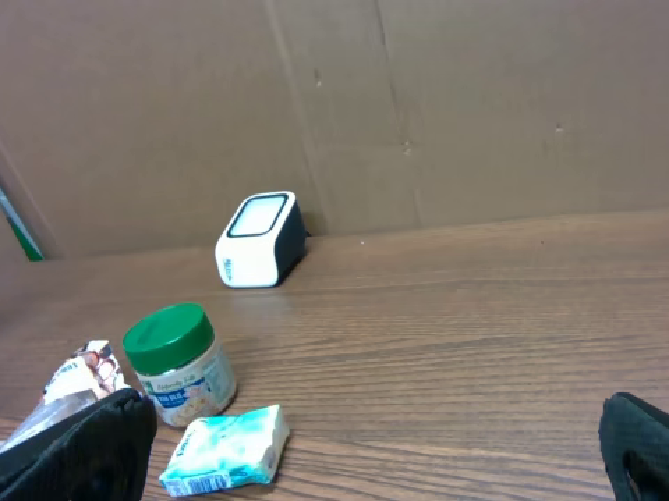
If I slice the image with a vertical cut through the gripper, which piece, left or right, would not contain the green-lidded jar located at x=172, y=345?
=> right
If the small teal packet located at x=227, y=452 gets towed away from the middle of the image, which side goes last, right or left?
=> right
